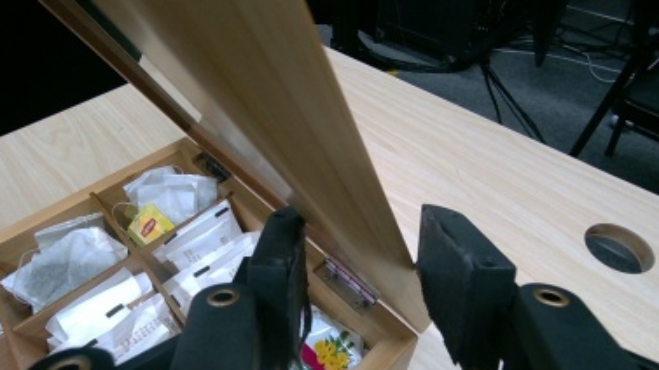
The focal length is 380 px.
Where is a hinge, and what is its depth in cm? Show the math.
Position in the image: (352, 290)
Edges: (320, 267), (371, 304)
Apparent size = √((371 − 320)² + (304 − 267)²) = 63 px
Physical size ≈ 3.5 cm
Distance = focal length × physical size / apparent size = 380 × 3.5 / 63 = 21.1 cm
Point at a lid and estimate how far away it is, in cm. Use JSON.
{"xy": [233, 51], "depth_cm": 4.5}
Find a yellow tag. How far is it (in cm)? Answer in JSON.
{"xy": [151, 224], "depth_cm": 25.7}
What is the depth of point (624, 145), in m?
1.288
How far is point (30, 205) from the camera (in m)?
0.359
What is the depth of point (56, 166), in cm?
39.5
